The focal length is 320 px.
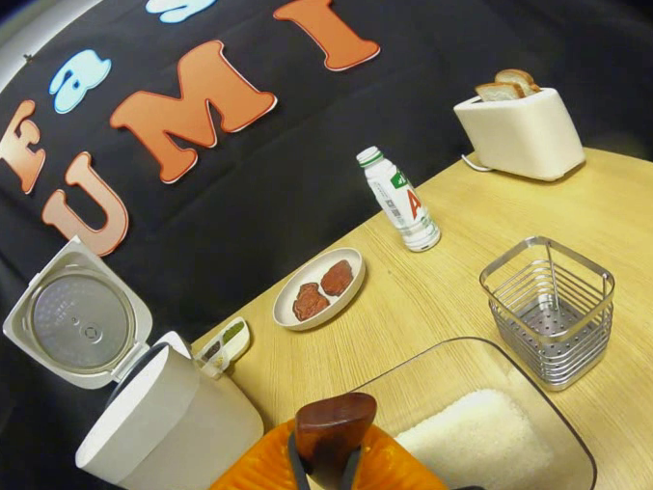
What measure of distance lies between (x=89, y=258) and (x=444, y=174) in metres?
0.775

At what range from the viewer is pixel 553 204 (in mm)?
374

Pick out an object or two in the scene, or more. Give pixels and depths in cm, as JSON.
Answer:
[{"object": "plate", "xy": [318, 287], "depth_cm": 58.6}, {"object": "wooden spoon", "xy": [332, 425], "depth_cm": 9.1}]

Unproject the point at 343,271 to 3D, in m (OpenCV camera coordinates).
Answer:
(0.032, 0.054, 0.561)

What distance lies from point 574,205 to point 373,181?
31.0 centimetres

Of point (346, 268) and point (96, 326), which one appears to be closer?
point (96, 326)

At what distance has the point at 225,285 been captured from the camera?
84.5cm

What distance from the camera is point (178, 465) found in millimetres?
220

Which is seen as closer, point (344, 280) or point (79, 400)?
point (344, 280)

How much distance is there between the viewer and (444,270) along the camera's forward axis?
418mm

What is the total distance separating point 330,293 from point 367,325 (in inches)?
5.03

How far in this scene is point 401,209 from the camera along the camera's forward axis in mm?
459

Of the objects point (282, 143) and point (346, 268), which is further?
point (282, 143)

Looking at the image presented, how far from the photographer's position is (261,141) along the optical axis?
706 mm

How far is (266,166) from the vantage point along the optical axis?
2.400ft

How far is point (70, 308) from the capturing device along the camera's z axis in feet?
1.180

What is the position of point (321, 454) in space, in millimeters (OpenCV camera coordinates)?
(-1, 88, 90)

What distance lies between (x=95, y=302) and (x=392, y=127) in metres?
0.762
